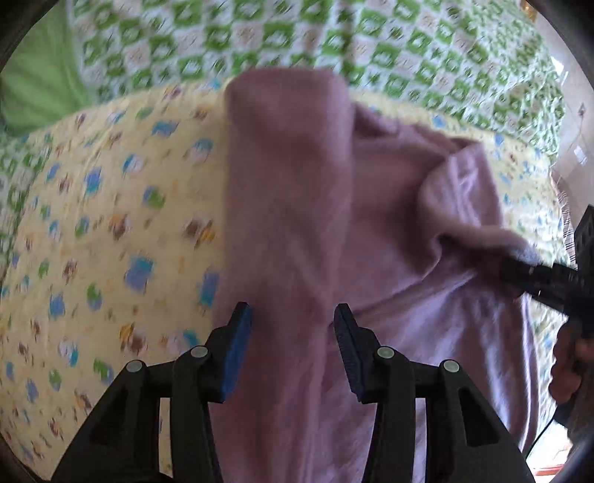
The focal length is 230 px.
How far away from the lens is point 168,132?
0.681 feet

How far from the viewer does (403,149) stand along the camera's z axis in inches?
7.99

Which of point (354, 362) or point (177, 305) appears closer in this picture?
point (354, 362)

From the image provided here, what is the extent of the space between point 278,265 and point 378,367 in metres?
0.086

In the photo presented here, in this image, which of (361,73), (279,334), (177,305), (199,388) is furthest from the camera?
(361,73)

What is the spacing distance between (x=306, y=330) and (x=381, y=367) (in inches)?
2.57

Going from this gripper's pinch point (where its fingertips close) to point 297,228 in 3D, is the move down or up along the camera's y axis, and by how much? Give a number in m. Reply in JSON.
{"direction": "up", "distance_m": 0.048}

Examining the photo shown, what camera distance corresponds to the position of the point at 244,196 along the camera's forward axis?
0.161 meters

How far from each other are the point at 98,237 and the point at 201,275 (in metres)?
0.129

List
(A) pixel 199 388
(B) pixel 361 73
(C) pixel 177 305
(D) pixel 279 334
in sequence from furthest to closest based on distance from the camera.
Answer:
(B) pixel 361 73, (C) pixel 177 305, (D) pixel 279 334, (A) pixel 199 388

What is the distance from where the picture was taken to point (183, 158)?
0.671 feet

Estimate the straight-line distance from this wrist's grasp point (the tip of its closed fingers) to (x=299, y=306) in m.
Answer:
0.005

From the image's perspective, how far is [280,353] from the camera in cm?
12.6

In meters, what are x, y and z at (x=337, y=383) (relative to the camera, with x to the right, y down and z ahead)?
(0.032, 0.097, 0.144)

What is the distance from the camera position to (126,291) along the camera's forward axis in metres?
0.162

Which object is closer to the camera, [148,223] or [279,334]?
[279,334]

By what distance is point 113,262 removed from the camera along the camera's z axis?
16.9 centimetres

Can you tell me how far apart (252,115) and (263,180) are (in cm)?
6.7

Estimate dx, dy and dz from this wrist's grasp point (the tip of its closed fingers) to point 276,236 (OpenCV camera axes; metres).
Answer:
(-0.010, -0.043, 0.015)

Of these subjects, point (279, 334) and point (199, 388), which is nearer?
point (199, 388)

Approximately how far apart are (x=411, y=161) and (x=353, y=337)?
0.197 m

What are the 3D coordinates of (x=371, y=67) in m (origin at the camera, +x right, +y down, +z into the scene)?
(0.123, -0.283, 0.258)

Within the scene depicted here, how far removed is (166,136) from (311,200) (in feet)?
0.623

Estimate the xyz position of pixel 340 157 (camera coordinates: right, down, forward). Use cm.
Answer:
(3.5, -6.8, 15.7)

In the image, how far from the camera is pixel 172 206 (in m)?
0.193

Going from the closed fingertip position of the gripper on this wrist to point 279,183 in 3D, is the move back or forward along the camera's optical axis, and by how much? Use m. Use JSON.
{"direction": "forward", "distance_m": 0.025}

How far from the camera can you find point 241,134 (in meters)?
0.172
